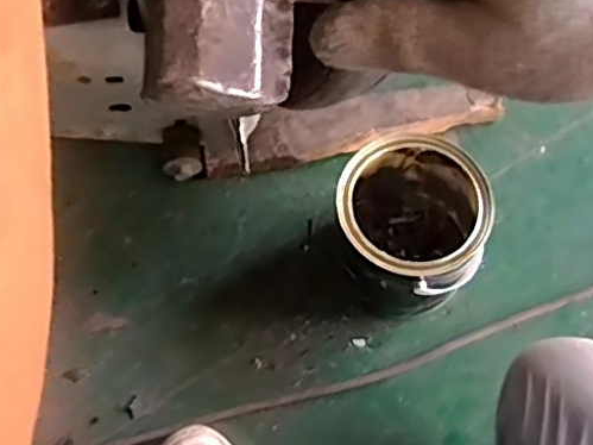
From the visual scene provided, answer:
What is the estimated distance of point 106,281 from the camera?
0.910 metres

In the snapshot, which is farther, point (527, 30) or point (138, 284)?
point (138, 284)

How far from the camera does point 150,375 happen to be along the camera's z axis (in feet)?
2.846

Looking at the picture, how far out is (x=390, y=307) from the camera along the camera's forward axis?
894 mm

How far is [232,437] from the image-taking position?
0.844 metres

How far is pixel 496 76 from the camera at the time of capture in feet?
0.829

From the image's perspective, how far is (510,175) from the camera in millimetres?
948

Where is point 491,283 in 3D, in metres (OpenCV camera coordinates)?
(0.236, 0.074, 0.905)

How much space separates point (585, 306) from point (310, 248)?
33.8cm

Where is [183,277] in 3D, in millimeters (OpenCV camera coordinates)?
(-135, 66, 915)

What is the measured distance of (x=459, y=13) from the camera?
0.252 meters

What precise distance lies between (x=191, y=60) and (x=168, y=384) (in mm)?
685

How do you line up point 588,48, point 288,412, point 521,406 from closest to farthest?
point 588,48 → point 521,406 → point 288,412

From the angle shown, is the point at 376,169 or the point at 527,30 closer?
the point at 527,30

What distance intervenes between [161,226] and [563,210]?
0.514m

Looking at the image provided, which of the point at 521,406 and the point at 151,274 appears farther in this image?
the point at 151,274

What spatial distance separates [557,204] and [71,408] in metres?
0.639

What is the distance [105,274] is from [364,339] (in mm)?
318

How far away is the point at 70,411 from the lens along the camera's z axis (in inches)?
33.45

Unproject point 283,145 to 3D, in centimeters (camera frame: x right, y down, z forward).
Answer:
(-1.6, -9.6, 94.6)

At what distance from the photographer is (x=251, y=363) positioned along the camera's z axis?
0.869 m

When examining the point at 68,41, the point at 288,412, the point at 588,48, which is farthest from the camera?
the point at 288,412

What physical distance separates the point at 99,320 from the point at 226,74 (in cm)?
71.3
